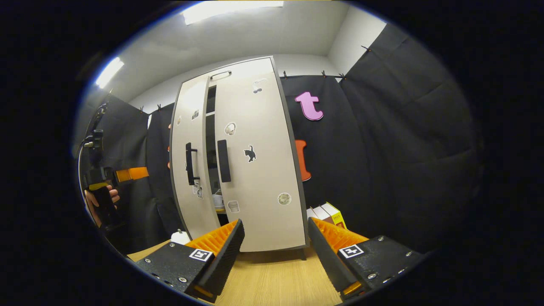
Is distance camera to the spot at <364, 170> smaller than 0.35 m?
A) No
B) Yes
A
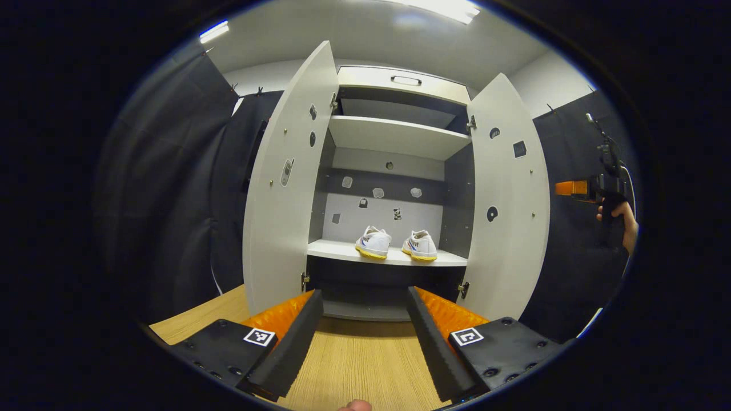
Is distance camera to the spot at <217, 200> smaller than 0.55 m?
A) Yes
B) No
B
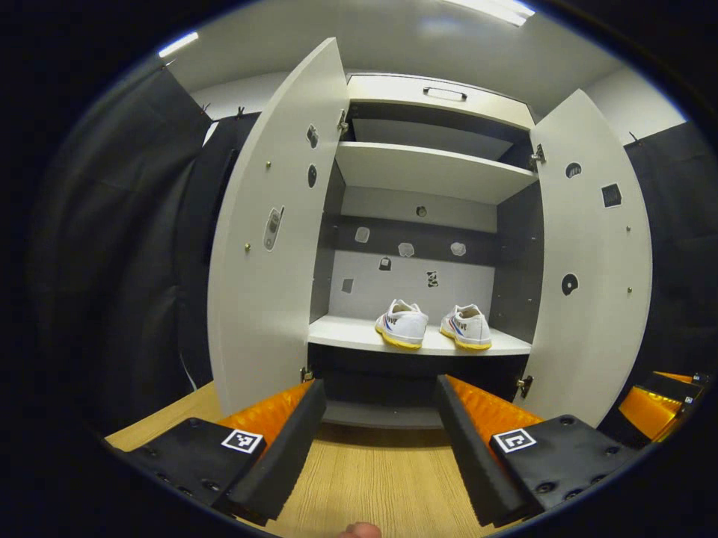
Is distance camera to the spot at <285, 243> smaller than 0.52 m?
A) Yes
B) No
A
